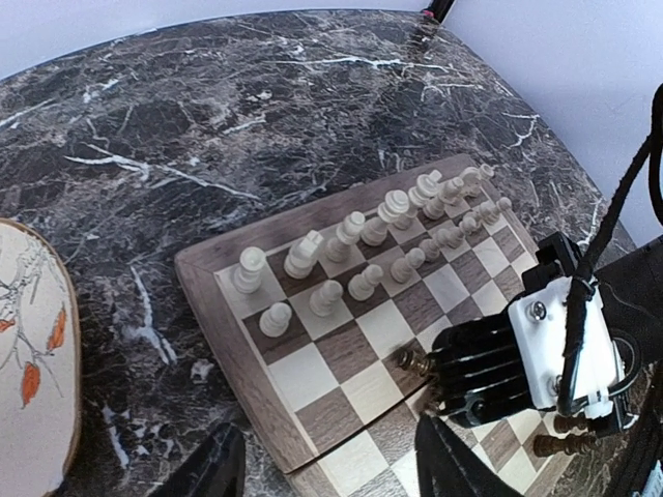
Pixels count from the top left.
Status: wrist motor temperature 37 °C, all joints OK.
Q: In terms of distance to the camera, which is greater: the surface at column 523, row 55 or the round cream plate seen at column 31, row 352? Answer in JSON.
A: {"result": "surface at column 523, row 55"}
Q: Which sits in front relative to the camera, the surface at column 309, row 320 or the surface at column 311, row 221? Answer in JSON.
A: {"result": "surface at column 309, row 320"}
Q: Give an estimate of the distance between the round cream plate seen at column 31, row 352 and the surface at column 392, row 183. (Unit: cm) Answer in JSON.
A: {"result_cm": 28.6}
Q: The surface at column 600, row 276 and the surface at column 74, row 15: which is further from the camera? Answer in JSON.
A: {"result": "surface at column 74, row 15"}
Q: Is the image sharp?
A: It is a little soft and grainy, but the main objects are still clear.
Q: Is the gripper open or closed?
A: It looks open.
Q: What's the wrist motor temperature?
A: The wrist motor temperature is 37 °C.
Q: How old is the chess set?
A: I can't tell the chess set's age from a photo.
